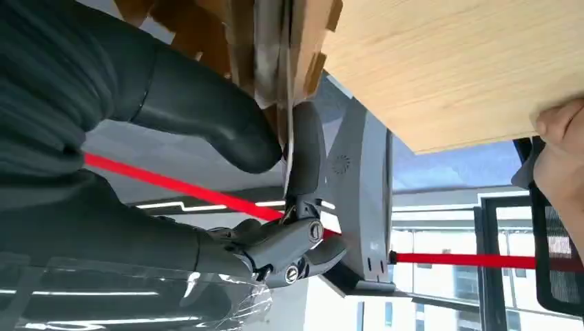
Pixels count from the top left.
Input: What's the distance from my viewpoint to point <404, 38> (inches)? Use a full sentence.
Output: Looking through the camera, point <404, 38> is about 11.5 inches away.
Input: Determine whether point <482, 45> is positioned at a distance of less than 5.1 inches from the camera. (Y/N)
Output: N
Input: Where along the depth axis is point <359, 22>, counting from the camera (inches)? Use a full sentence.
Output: The camera sees point <359, 22> at a depth of 11.1 inches.
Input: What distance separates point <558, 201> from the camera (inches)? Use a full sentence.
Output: Point <558, 201> has a depth from the camera of 22.2 inches.
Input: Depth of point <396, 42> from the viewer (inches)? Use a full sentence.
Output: Seen from the camera, point <396, 42> lies at a depth of 11.8 inches.
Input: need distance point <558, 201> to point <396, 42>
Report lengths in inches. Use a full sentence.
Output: Taking depth into account, point <558, 201> and point <396, 42> are 20.4 inches apart.
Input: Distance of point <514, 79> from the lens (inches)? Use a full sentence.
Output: The z-distance from the camera to point <514, 79> is 13.0 inches.
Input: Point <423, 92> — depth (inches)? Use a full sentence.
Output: From the viewpoint of this photo, point <423, 92> is 14.5 inches away.
